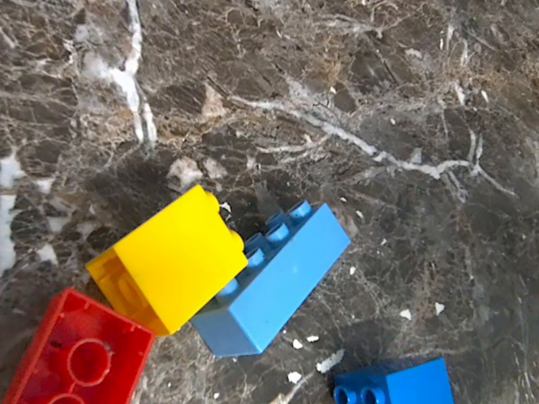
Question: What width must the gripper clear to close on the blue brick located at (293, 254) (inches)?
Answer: Approximately 1 inch.

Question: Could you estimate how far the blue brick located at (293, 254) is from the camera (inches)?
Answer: Somewhere near 7 inches.

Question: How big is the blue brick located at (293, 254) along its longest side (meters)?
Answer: close to 0.07 meters

